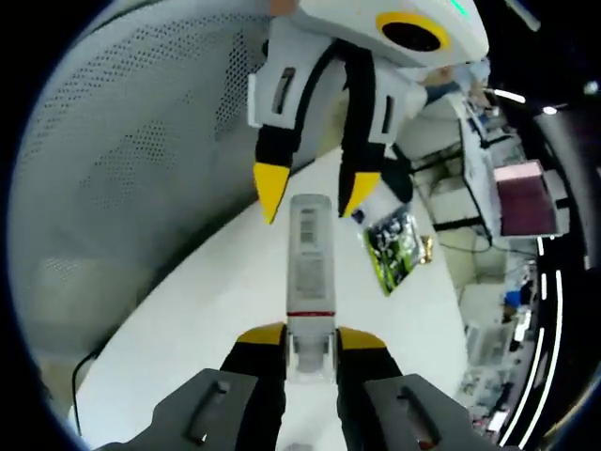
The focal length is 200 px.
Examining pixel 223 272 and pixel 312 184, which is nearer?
pixel 223 272

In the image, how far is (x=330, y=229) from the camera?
12.7cm

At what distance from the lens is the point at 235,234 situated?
201 mm

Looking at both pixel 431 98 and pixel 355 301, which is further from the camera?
pixel 431 98

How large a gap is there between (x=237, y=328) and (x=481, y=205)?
0.57m

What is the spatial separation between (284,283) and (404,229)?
0.25 metres

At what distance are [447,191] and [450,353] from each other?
1544 millimetres

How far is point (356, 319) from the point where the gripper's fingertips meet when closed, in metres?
0.17

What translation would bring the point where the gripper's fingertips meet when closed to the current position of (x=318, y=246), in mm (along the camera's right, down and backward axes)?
(-8, -49, 9)

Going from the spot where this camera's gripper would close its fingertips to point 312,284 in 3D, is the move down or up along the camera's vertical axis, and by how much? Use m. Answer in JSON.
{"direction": "up", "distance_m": 0.028}

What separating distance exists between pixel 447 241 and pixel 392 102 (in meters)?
2.47

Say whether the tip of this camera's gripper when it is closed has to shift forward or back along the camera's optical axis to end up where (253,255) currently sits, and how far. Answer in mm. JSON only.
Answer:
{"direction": "forward", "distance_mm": 81}

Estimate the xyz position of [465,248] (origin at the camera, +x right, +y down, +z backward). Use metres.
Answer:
(2.315, 0.201, -2.386)

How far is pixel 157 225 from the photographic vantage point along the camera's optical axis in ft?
0.50

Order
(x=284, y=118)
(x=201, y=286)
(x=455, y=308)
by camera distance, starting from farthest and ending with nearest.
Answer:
(x=455, y=308) > (x=201, y=286) > (x=284, y=118)

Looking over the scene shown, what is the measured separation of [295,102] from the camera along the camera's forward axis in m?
0.09

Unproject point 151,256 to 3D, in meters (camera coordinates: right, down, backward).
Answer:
(-0.165, 0.022, -0.153)

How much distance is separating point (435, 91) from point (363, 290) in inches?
62.83

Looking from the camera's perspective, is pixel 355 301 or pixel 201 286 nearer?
pixel 201 286

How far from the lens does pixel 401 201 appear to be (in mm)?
353

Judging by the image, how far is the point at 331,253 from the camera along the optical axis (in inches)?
4.73

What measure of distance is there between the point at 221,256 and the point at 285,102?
0.16 metres

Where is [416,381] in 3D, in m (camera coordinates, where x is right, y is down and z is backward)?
(0.036, 0.051, -0.048)

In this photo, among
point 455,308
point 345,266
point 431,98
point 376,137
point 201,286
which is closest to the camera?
point 376,137

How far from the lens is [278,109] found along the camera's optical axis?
0.09 m

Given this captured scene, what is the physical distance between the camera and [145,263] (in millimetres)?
148

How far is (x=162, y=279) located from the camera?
0.529 ft
